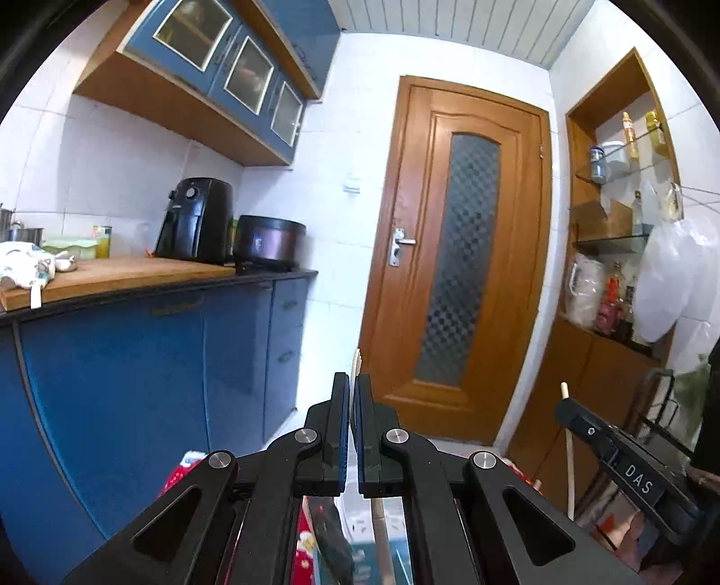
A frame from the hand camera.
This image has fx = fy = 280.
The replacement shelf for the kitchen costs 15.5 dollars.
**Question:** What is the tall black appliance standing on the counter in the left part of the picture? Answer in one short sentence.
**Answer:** It is an air fryer.

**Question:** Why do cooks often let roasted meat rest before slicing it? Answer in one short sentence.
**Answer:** Resting helps the meat keep more of its juices when it is cut.

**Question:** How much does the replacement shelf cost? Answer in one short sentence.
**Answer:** The replacement shelf costs 15.5 dollars.

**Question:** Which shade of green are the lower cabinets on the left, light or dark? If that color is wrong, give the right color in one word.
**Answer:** Blue

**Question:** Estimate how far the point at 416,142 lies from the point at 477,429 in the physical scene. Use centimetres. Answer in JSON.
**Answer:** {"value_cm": 153.8}

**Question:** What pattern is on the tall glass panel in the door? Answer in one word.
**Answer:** Checkered

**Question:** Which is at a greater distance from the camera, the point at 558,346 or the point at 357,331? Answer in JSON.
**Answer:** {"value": "point at 357,331"}

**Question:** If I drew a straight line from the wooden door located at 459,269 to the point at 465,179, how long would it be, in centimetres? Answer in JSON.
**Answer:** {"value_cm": 45.0}

